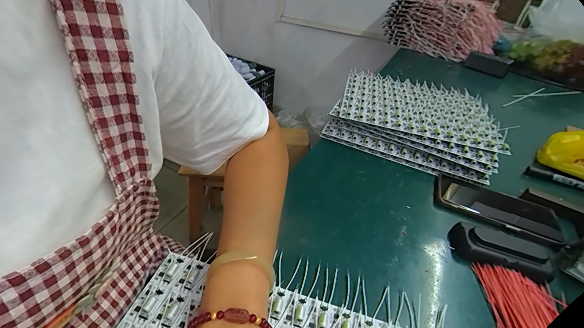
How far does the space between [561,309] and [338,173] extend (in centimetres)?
29.7

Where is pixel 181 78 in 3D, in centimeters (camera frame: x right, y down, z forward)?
(-9.1, -7.1, 22.3)

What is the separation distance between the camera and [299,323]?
0.838 ft

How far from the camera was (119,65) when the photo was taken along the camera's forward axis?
0.158m

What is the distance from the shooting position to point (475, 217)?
1.278 ft

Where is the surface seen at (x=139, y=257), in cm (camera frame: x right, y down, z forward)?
(-15.2, 9.3, 26.6)

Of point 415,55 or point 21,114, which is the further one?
point 415,55

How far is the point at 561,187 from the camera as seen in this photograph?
1.540 ft

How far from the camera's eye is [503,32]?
0.974 m

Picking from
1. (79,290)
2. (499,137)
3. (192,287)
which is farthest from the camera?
(499,137)

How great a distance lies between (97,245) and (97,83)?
99 millimetres

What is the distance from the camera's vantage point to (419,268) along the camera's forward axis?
1.046ft

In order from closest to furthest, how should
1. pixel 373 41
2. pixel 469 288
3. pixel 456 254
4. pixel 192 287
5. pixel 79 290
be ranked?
pixel 79 290 < pixel 192 287 < pixel 469 288 < pixel 456 254 < pixel 373 41

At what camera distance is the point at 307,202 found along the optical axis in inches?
14.96

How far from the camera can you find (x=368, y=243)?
1.112 feet

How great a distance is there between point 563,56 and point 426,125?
738 mm

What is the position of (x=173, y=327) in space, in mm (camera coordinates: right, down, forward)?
(-106, 147, 240)

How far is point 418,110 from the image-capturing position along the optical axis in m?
0.536

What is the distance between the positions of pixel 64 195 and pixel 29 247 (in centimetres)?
2.9

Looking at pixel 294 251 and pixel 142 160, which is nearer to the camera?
pixel 142 160

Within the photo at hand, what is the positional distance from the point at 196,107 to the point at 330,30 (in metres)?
1.349

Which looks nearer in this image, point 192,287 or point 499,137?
point 192,287

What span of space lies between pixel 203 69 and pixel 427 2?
40.36 inches
